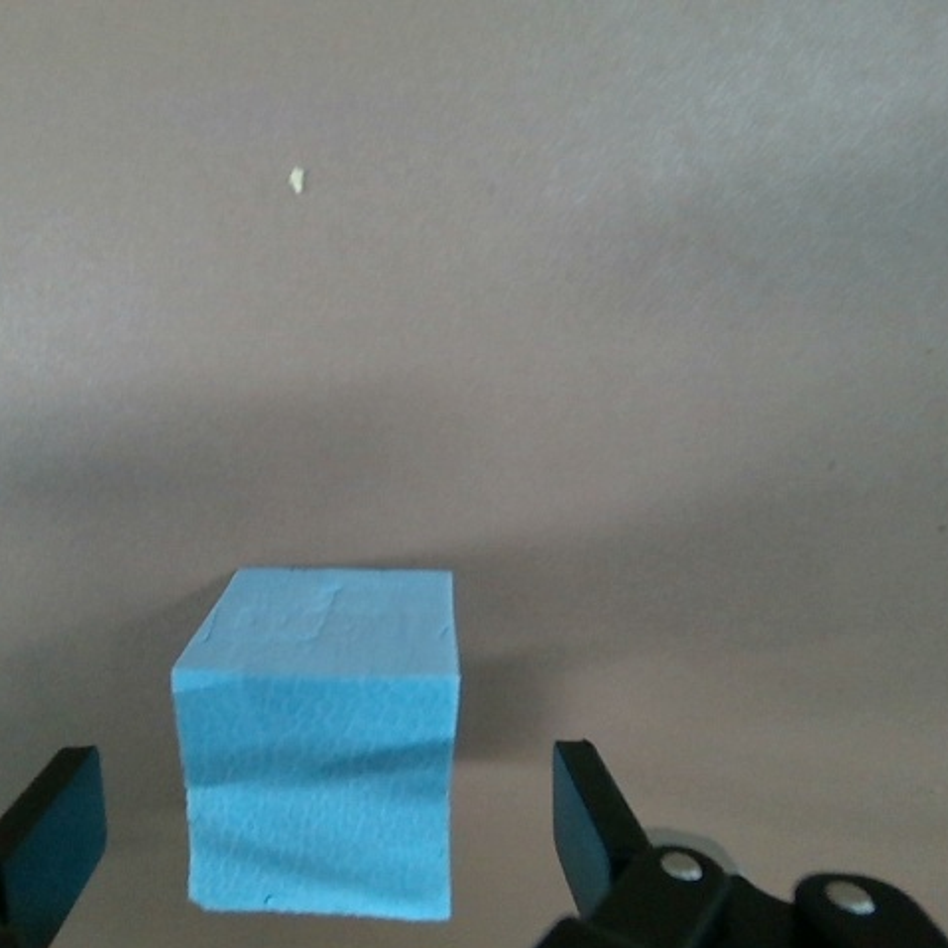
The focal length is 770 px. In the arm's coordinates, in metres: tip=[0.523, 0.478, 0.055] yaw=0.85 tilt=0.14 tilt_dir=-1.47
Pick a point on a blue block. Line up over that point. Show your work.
Blue block: pixel (316, 685)
Going straight down, the gripper lands at: (329, 758)
Gap right in the image ≈ 0.000 m
Gap up in the image ≈ 0.023 m
Image right, in the arm's axes = (cos(yaw), sin(yaw)) = (cos(0.85), sin(0.85)) = (0.660, 0.751)
Image up, in the arm's axes = (-sin(yaw), cos(yaw)) = (-0.751, 0.660)
Move = gap right × image right + gap up × image up = 0.000 × (0.660, 0.751) + 0.023 × (-0.751, 0.660) = (-0.017, 0.015) m
Target = tip + move = (0.523, 0.478) + (-0.017, 0.015) = (0.506, 0.493) m
Length of the move = √((-0.017)² + 0.015²) = 0.023 m
Lined up to begin with (within 0.02 m)? 0.023 ≥ 0.02, so no
